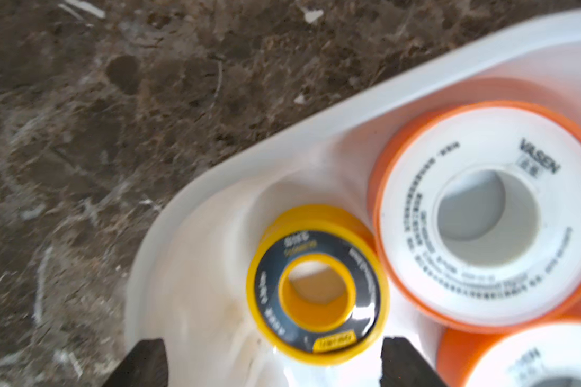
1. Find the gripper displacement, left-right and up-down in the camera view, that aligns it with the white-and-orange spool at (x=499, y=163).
Roughly 7.2 cm to the right and 3.4 cm up.
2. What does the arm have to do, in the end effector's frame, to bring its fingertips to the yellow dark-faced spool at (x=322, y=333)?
The TCP reaches the yellow dark-faced spool at (x=322, y=333) after a tool-frame translation of 2.0 cm to the right, 3.1 cm down and 3.0 cm forward.
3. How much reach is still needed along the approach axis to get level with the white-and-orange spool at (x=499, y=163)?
3.7 cm along the approach axis.
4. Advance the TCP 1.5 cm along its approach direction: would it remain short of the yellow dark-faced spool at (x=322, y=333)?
yes
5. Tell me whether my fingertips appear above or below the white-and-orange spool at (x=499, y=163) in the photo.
The fingertips appear below the white-and-orange spool at (x=499, y=163) in the photo.
